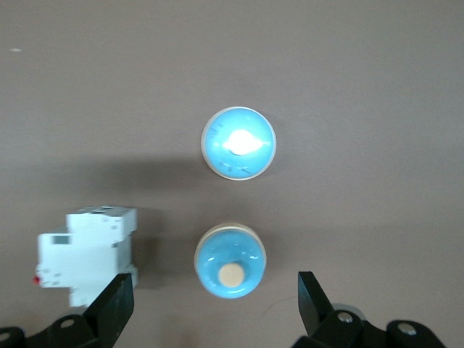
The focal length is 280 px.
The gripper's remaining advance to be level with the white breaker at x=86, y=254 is 6.4 cm.
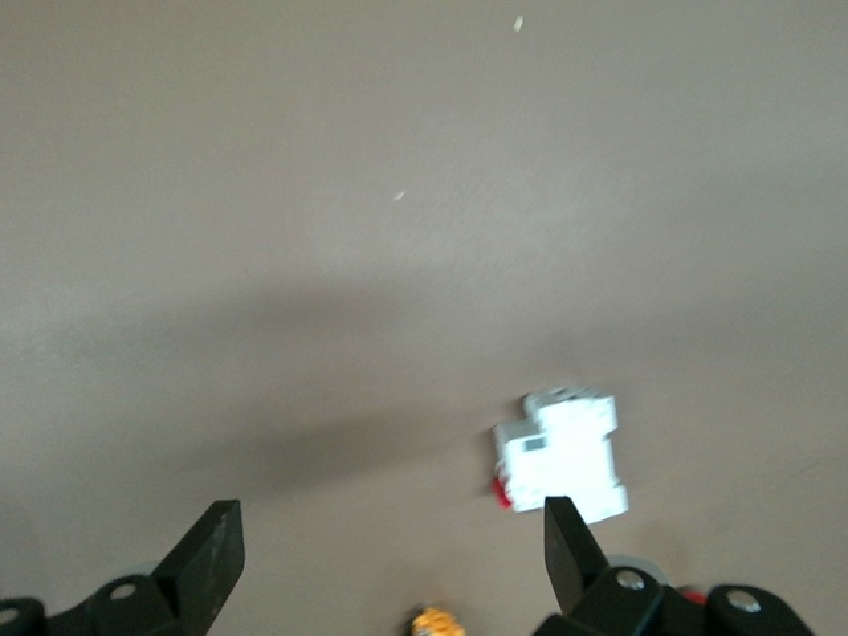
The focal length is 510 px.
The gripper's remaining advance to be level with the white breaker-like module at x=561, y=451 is 13.6 cm.
